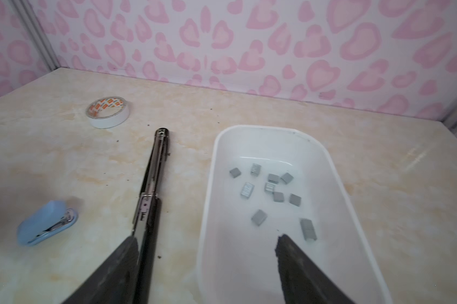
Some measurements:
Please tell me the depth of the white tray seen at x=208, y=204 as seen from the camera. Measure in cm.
That's 20.3 centimeters.
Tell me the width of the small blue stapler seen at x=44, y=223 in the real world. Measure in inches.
Best guess: 1.5 inches.
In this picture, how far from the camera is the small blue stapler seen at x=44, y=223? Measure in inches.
Depth: 9.3 inches.
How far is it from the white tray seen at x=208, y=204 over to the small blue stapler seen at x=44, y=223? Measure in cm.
Best guess: 21.8 centimeters.
